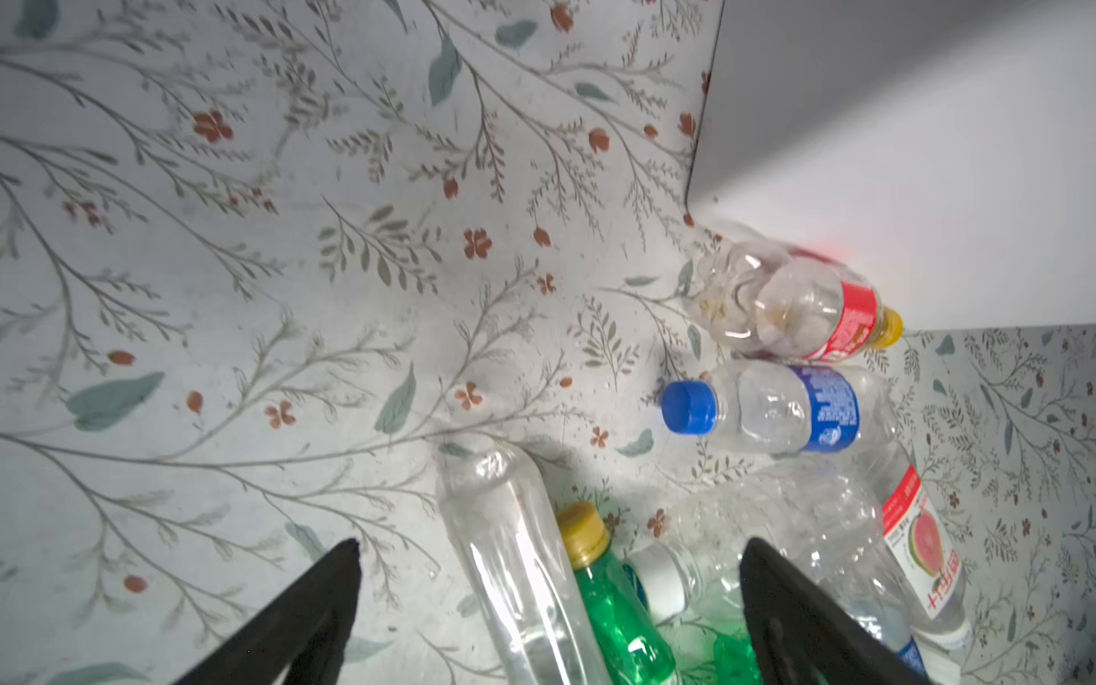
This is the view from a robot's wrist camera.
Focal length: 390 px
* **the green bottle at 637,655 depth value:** 17 cm
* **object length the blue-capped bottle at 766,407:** 15 cm
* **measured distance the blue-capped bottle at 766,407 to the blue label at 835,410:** 5 cm
